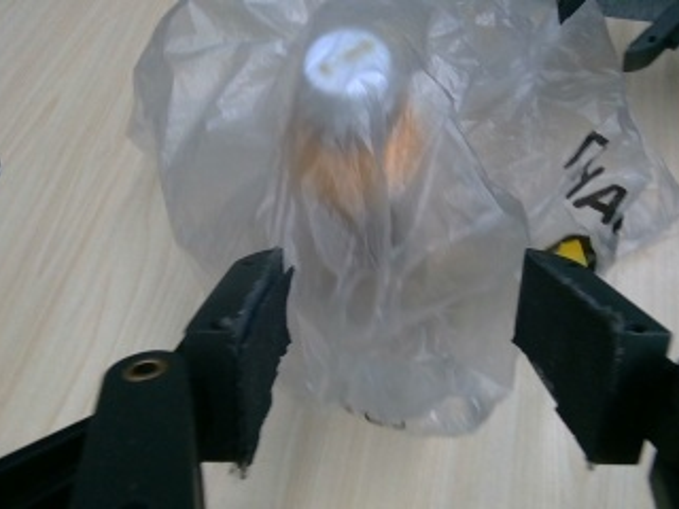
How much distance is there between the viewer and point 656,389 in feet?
0.225

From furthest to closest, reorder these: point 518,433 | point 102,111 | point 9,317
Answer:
point 102,111
point 9,317
point 518,433

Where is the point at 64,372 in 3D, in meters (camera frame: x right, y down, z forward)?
(-0.168, 0.072, 0.289)

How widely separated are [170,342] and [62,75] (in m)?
0.258

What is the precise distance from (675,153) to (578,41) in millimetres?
114

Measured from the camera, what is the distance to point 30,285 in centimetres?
31.5

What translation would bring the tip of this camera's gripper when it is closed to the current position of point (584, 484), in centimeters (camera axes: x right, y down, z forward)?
(11.6, 11.6, 12.5)

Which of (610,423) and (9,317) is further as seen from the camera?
(9,317)

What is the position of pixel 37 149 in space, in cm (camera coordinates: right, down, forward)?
(-23.0, -8.0, 36.1)

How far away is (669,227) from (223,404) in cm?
32.4

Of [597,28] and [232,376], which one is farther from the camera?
[597,28]

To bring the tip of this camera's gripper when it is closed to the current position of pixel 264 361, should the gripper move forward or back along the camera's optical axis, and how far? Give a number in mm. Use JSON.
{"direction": "back", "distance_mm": 30}

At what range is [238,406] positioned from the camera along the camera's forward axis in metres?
0.072

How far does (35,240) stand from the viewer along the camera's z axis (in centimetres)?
32.8

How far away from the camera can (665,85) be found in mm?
335

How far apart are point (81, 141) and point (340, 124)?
29.3 cm

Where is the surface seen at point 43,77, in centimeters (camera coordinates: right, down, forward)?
(-24.4, -14.6, 39.1)

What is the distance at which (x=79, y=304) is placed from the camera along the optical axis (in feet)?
1.004

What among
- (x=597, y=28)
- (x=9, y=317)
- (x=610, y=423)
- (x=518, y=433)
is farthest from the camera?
(x=9, y=317)

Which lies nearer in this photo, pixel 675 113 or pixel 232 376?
pixel 232 376

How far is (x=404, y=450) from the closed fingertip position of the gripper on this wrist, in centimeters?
17.4

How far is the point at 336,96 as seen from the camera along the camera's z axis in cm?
14.8

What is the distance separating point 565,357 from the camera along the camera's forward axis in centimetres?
8.2

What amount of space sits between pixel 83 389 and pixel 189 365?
25.7 centimetres

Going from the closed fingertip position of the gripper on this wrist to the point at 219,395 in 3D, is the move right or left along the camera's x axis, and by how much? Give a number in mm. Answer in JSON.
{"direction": "left", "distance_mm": 34}

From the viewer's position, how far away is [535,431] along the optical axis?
250mm

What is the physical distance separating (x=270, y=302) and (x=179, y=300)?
23.3 centimetres
